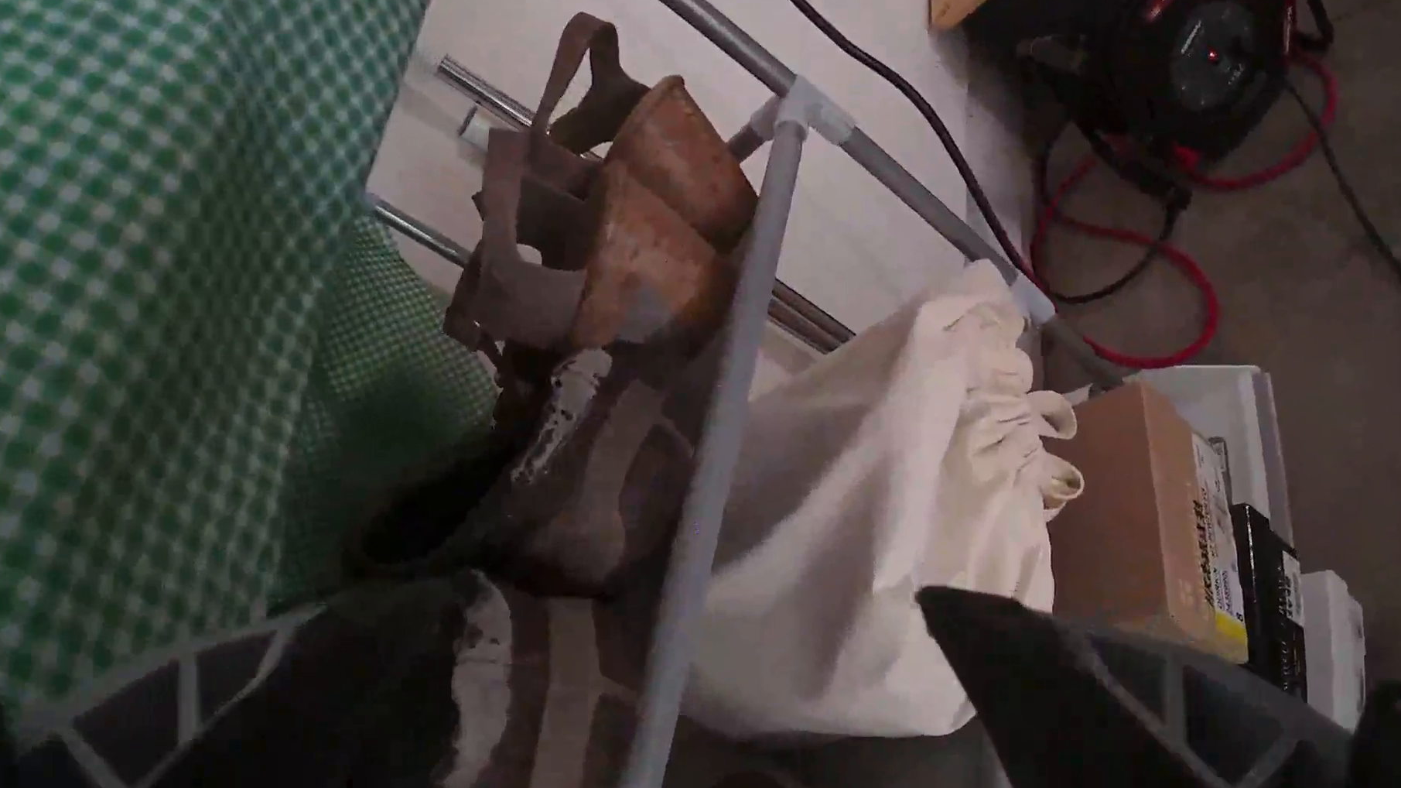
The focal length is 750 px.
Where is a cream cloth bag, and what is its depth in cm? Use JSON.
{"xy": [896, 472], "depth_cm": 30.3}
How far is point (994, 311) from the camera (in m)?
0.335
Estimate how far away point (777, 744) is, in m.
0.376
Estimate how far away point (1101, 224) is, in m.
1.086
